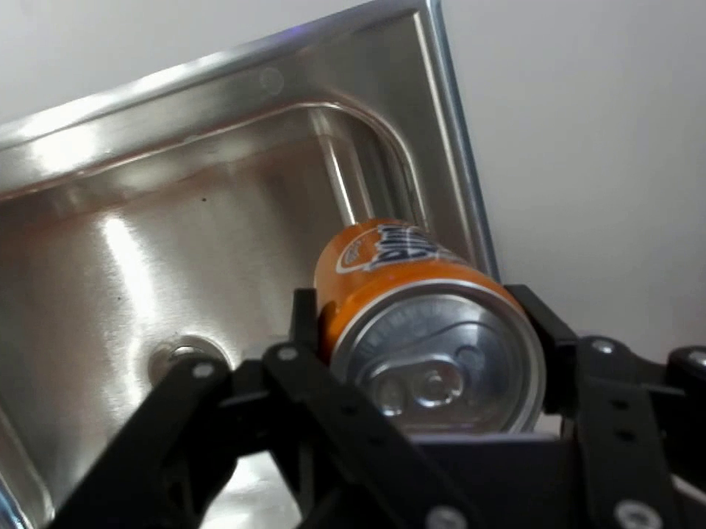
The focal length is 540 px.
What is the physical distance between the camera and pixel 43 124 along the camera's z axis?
25.5cm

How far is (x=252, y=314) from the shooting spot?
1.344 ft

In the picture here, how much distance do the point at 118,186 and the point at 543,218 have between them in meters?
0.279

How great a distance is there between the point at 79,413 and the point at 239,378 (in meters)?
0.382

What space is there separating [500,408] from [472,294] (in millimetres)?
31

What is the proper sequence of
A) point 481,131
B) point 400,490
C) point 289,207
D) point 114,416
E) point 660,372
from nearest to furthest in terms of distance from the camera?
point 400,490
point 660,372
point 481,131
point 289,207
point 114,416

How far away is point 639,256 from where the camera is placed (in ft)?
1.004

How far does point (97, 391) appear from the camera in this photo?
1.398 ft

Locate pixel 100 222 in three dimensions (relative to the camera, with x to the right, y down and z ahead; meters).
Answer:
(-0.184, -0.031, 0.381)

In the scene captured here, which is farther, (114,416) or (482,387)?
(114,416)

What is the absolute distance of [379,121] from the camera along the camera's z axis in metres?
0.271

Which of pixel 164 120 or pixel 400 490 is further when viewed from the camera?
pixel 164 120

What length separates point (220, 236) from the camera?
1.281ft

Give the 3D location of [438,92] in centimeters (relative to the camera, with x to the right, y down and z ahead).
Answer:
(4.1, -8.4, 26.8)

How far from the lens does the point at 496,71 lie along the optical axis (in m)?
0.274

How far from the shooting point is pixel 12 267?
1.275 feet

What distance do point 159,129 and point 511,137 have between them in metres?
0.177

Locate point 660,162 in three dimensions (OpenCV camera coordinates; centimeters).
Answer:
(15.7, -5.3, 29.0)

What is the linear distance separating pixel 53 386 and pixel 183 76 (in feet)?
0.990

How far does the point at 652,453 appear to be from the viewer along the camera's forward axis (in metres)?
0.089

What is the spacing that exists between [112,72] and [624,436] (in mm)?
270

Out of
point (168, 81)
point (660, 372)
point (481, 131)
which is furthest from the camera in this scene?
point (481, 131)

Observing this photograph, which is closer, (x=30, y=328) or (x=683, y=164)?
(x=683, y=164)
